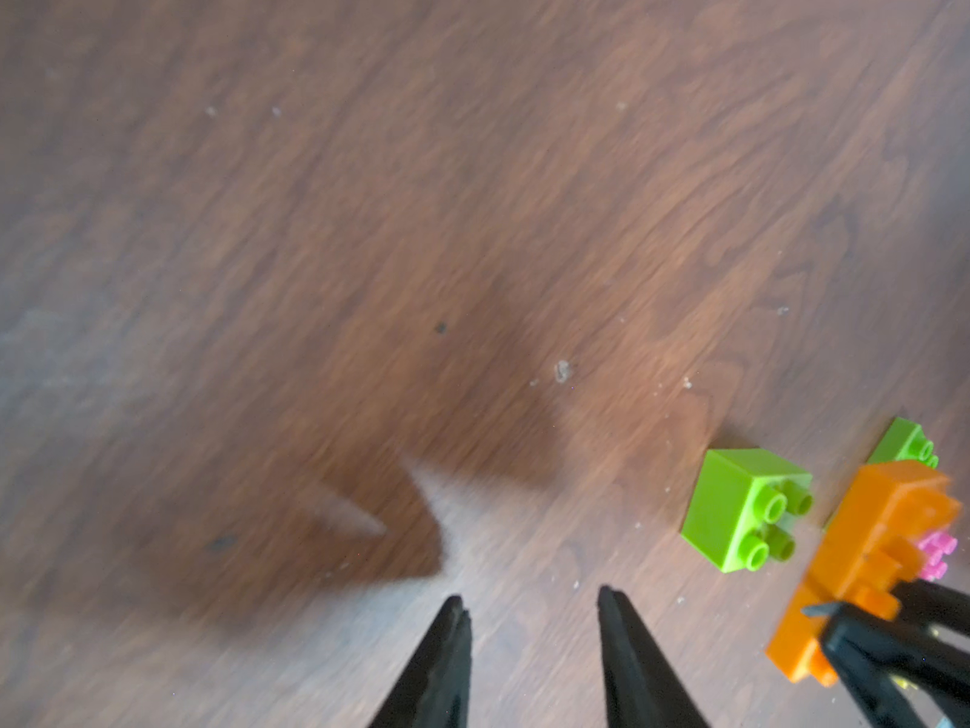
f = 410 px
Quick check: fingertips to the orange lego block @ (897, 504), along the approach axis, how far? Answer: 3.9 cm
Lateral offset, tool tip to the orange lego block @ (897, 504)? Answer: Right by 11.7 cm
